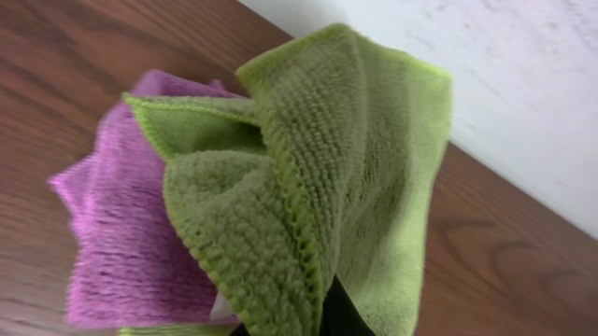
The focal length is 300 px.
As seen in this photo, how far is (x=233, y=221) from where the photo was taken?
7.0cm

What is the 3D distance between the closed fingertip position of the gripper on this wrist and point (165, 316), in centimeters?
8.7

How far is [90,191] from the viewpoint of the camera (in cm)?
16.5

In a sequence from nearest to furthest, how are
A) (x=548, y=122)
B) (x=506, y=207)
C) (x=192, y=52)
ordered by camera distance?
1. (x=192, y=52)
2. (x=548, y=122)
3. (x=506, y=207)

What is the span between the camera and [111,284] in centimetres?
14.1

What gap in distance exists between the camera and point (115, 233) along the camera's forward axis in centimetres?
14.9

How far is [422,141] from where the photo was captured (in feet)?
0.488

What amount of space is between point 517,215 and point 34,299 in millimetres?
497

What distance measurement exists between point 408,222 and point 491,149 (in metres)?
0.318

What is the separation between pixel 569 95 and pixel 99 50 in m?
0.413

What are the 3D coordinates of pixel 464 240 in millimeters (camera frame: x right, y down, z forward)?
(187, 82, 346)

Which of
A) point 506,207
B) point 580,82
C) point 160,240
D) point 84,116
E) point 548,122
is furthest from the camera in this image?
point 506,207

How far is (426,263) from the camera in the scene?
314mm

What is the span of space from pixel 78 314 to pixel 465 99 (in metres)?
0.377

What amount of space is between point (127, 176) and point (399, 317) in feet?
0.530

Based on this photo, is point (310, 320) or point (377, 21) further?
point (377, 21)

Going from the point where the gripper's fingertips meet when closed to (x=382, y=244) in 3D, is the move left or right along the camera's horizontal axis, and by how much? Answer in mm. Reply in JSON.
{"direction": "right", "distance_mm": 41}

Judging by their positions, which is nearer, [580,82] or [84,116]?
[84,116]

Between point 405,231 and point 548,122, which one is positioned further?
point 548,122

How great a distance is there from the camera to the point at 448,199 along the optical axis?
34.5cm

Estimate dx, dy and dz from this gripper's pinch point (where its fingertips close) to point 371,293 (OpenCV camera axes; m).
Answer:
(0.036, 0.029, 0.056)

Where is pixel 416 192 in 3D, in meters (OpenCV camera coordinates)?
(0.057, 0.012, 0.150)

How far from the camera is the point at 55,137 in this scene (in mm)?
190

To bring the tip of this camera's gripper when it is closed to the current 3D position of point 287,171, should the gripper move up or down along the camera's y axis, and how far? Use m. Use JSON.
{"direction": "up", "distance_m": 0.033}

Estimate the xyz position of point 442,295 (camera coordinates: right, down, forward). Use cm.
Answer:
(14.8, 13.3, 31.7)

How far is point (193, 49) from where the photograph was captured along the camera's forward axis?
0.239m

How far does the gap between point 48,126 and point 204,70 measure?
11.0 cm
